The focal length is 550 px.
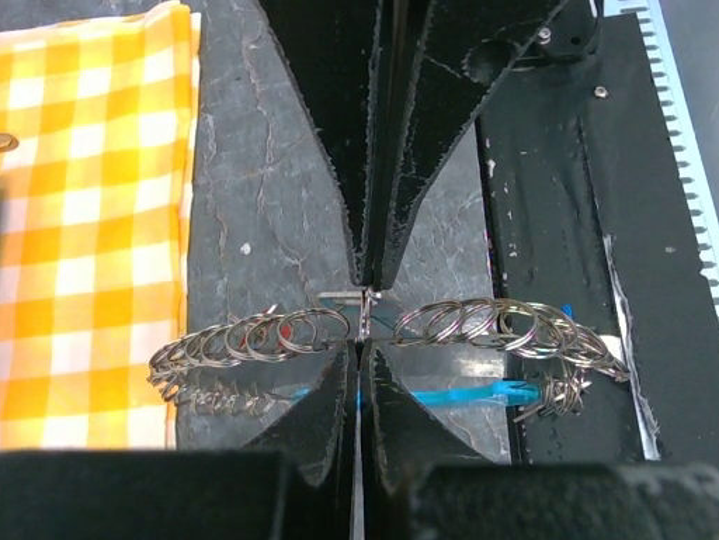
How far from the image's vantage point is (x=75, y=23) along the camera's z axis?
0.42 m

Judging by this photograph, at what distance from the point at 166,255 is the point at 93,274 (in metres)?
0.05

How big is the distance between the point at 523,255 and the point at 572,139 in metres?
0.08

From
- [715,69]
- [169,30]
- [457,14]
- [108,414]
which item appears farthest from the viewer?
[169,30]

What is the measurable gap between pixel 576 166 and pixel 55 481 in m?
0.35

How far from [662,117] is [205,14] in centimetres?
32.6

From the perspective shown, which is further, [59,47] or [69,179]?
[59,47]

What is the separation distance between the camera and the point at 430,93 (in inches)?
3.72

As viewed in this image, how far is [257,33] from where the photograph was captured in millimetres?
403

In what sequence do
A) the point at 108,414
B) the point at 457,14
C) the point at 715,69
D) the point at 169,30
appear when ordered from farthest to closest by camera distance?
1. the point at 169,30
2. the point at 715,69
3. the point at 108,414
4. the point at 457,14

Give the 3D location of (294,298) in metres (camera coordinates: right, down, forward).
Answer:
(-0.039, 0.017, 0.332)

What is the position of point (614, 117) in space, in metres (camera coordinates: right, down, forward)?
(0.160, -0.095, 0.343)

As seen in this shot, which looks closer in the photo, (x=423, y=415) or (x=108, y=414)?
(x=423, y=415)

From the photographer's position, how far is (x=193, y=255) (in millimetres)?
349

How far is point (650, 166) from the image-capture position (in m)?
0.33

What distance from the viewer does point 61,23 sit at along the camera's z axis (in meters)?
0.42

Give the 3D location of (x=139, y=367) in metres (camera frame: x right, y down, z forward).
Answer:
(-0.129, 0.057, 0.322)

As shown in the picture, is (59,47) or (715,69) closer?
(715,69)

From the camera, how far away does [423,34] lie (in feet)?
0.27

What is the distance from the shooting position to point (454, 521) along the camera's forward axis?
0.101 feet

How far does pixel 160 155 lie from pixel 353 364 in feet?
0.96

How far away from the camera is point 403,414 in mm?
95

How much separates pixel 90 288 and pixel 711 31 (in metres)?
0.43
